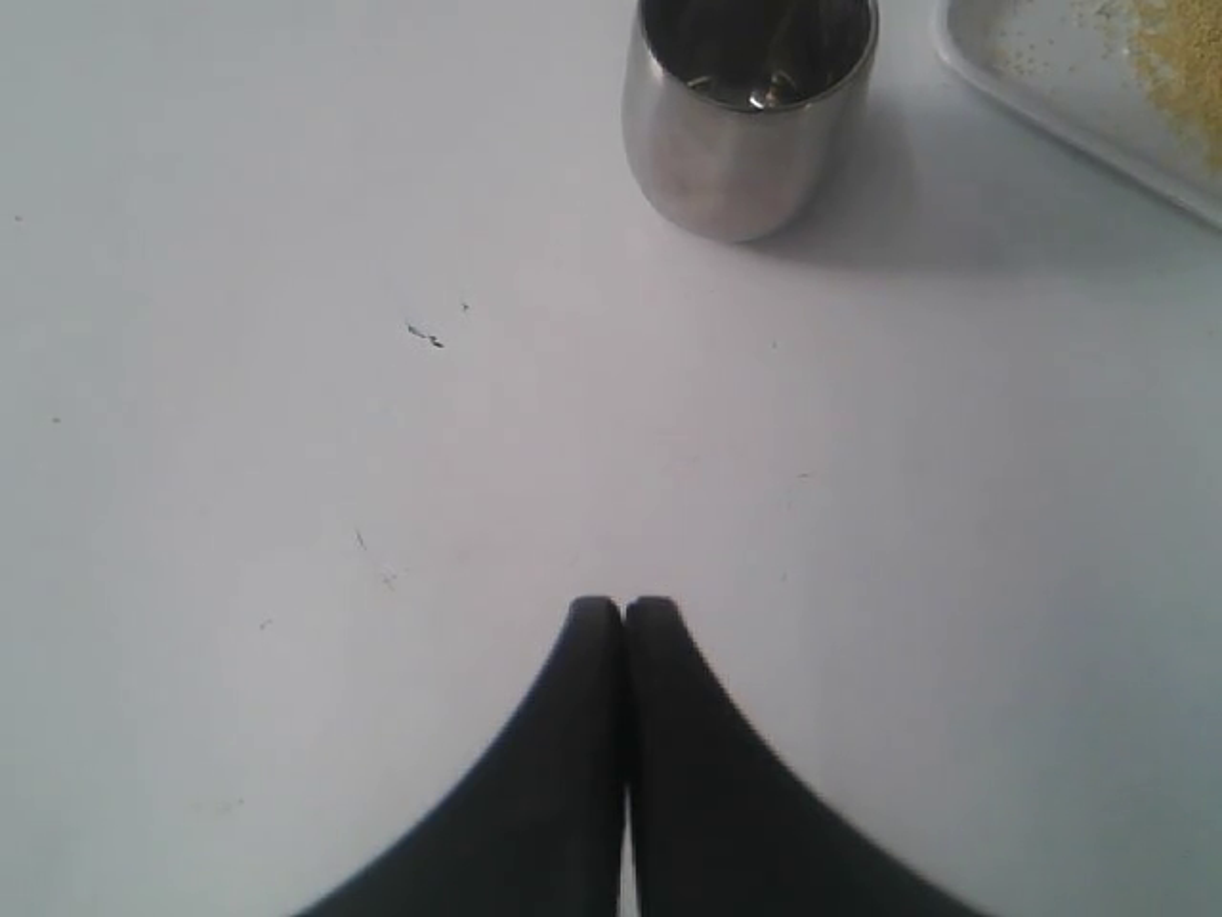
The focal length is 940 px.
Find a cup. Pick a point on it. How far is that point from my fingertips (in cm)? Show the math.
Where the fingertips would meet: pixel (620, 666), depth ≈ 12.0 cm
Cup: pixel (745, 90), depth ≈ 32.5 cm
Forward = object depth - fingertip depth = 32.5 - 12.0 = 20.5 cm
Right of the fingertips ≈ 4.6 cm
Down from the fingertips ≈ -14.4 cm
Distance = √(forward² + right² + down²) = √(20.5² + 4.6² + (-14.4)²) = 25.5 cm
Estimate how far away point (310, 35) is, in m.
0.365
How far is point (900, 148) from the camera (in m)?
0.348
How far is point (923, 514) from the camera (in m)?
0.294
